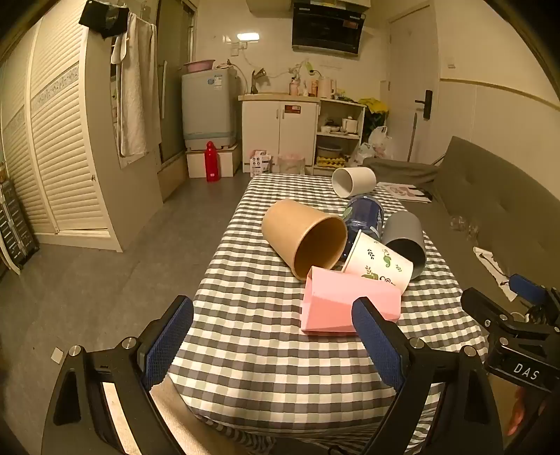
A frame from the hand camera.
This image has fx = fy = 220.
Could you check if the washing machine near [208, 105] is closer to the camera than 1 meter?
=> No.
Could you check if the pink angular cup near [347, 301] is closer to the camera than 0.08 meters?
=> No.
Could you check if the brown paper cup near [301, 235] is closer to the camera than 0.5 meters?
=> Yes.
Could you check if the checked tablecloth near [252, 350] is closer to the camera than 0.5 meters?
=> Yes.
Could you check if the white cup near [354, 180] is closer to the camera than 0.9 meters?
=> Yes.
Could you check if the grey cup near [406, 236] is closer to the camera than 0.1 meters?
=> No.
